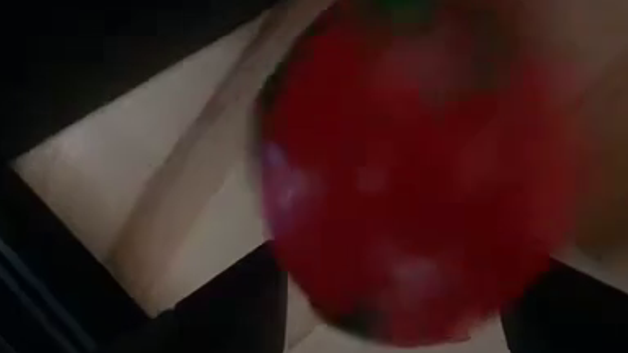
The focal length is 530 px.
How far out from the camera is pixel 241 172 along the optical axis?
136 mm

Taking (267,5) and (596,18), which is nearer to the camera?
(596,18)

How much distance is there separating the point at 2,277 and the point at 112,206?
0.197ft

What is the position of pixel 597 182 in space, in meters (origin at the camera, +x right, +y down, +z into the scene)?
(0.052, 0.001, 0.093)

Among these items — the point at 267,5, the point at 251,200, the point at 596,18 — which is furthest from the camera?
the point at 251,200

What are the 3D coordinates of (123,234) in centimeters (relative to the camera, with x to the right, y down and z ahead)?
(-6.0, 1.8, 17.1)

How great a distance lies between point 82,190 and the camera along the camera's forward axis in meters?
0.17

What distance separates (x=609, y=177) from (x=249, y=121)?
79mm

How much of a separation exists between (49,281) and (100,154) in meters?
0.06

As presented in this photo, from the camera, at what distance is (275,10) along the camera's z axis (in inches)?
4.46

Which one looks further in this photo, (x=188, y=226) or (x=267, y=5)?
(x=188, y=226)

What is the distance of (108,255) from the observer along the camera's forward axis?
0.592 ft

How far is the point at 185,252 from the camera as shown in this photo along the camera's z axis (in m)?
0.16

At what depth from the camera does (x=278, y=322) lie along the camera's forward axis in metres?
0.10

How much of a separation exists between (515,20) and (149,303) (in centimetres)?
14.4

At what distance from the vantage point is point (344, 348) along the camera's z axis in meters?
0.14

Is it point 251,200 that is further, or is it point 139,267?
point 139,267

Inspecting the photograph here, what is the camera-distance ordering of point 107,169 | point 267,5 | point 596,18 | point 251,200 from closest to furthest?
point 596,18 → point 267,5 → point 251,200 → point 107,169

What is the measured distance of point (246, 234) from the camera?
144 millimetres

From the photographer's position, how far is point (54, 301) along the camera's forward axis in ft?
0.60

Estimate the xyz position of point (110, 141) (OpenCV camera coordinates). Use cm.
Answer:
(-5.9, -1.0, 15.7)
